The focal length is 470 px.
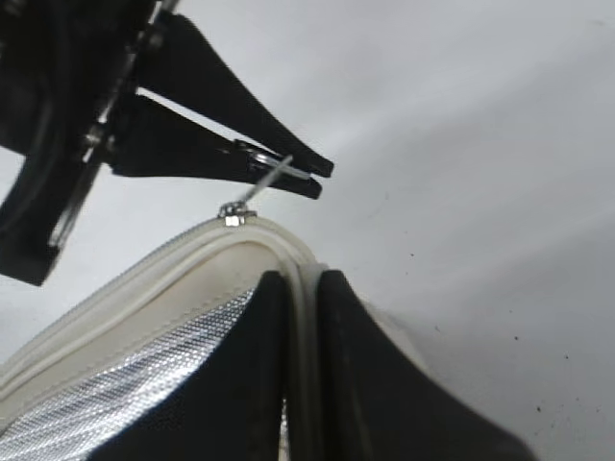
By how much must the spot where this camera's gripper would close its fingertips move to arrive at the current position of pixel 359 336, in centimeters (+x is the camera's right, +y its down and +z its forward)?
(1.0, -0.3, -3.4)

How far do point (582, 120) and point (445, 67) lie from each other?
75 millimetres

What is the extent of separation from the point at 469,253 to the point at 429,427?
0.564 feet

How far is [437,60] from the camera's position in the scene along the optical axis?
0.266 m

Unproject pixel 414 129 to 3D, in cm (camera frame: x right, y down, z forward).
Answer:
(5.7, -4.5, 25.6)

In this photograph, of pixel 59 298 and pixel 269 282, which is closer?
pixel 269 282

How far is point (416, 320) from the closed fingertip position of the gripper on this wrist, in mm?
114

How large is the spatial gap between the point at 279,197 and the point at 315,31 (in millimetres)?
117

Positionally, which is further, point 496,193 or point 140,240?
point 140,240

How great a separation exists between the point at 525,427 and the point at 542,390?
0.016 m

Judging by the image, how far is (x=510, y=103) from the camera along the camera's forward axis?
0.790 feet

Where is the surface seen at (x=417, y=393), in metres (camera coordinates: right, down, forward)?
(0.016, 0.027, 0.070)

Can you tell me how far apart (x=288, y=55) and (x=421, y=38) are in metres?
0.085

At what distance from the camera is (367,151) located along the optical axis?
26.2 cm

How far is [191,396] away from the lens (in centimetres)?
7.0

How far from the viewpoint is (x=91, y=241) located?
1.034ft

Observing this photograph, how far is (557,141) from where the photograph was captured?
8.87 inches

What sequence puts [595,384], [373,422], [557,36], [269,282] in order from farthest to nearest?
1. [557,36]
2. [595,384]
3. [269,282]
4. [373,422]

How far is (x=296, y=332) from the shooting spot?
3.90 inches

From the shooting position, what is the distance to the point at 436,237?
0.230 meters

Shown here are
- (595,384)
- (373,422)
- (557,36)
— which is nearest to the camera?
(373,422)

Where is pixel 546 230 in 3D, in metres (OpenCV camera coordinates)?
(0.106, 0.008, 0.213)

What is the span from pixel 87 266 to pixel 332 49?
210mm

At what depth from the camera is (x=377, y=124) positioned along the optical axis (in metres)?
0.265

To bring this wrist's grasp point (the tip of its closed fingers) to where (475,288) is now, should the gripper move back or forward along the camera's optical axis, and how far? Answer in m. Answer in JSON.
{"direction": "forward", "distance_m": 0.094}

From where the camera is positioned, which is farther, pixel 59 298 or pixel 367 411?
pixel 59 298

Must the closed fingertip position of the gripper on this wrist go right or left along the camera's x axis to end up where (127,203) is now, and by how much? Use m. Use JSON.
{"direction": "left", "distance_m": 0.120}
